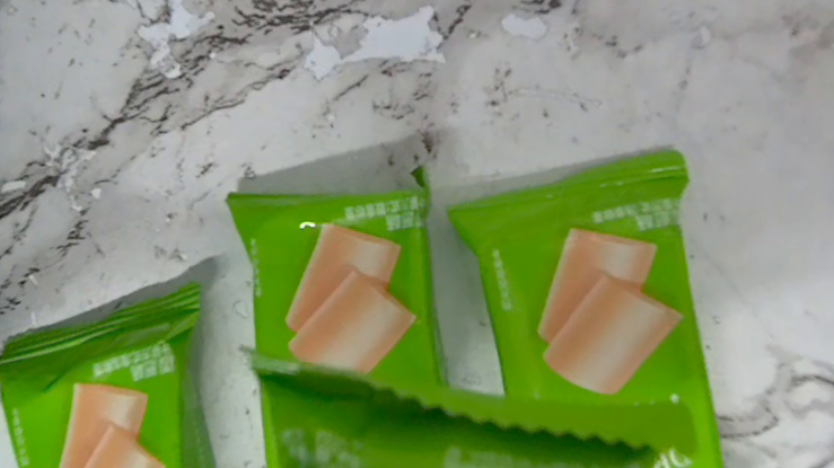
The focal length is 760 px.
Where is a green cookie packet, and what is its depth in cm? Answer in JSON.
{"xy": [336, 248], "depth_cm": 16.7}
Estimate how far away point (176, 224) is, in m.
0.184
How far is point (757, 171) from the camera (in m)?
0.174
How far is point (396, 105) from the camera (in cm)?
18.1
